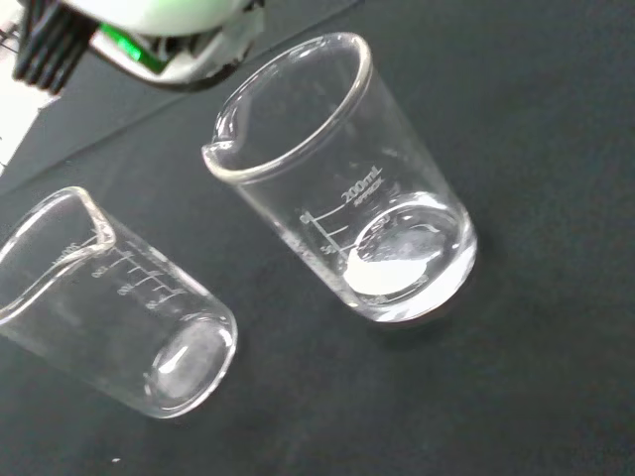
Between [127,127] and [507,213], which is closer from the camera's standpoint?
[507,213]

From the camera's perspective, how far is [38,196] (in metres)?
0.566

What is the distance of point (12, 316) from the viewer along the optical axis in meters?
0.226

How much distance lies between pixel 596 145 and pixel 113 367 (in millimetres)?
221

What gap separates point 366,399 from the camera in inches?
9.08

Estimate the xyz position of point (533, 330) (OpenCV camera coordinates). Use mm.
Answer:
(73, 32, 210)

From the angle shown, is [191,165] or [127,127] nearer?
[191,165]

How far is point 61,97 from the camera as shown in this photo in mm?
728

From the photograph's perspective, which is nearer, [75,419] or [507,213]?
[507,213]

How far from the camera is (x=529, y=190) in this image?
0.817 feet

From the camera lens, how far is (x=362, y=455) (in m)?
0.217

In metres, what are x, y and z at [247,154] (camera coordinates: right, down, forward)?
(-0.027, -0.031, 0.224)

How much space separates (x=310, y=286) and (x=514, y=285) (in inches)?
3.87

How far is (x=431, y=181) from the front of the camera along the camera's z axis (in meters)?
0.214

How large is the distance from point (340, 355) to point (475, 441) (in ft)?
0.227

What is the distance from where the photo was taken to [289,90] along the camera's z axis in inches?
8.76

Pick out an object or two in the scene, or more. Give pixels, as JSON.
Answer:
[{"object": "larger-looking beaker", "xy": [342, 188]}]

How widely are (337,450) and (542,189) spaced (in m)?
0.130
